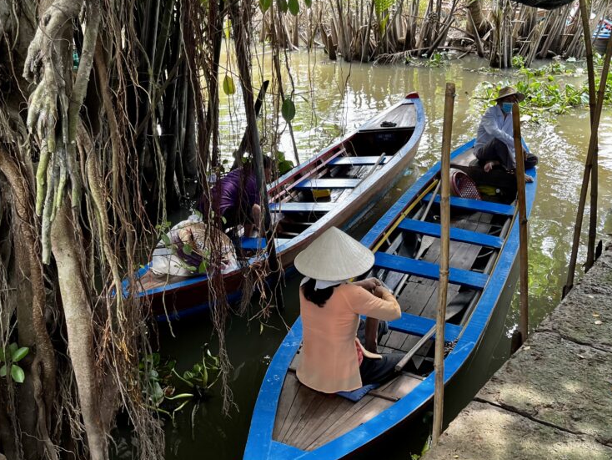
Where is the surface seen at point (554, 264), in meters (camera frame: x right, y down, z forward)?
(2.44, 0.34, 6.09)

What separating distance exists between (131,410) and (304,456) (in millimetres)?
1087

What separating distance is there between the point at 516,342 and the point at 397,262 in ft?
4.47

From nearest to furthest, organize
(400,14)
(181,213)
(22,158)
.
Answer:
(22,158) → (181,213) → (400,14)

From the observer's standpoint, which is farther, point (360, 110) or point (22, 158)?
point (360, 110)

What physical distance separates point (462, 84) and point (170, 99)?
862 centimetres

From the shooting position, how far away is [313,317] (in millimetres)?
3643

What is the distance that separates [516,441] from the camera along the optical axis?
2450 millimetres

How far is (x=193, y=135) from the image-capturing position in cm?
640

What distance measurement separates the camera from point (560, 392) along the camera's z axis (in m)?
2.71

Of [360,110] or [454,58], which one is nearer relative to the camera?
[360,110]

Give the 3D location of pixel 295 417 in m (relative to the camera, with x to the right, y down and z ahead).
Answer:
(-0.06, 1.06, 3.61)

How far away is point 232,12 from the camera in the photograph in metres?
2.58

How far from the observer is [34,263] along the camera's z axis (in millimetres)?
2347

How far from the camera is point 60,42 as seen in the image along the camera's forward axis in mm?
1975

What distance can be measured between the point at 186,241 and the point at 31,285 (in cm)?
230

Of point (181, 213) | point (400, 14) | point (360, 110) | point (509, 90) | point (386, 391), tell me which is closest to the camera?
point (509, 90)

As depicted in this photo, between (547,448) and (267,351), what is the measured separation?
2.95 meters

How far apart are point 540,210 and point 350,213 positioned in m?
2.48

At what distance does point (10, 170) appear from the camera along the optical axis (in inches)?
86.7

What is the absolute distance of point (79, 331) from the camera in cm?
231

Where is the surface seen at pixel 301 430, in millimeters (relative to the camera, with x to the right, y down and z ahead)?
(-23, 1112, 3516)

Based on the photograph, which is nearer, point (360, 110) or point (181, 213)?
point (181, 213)
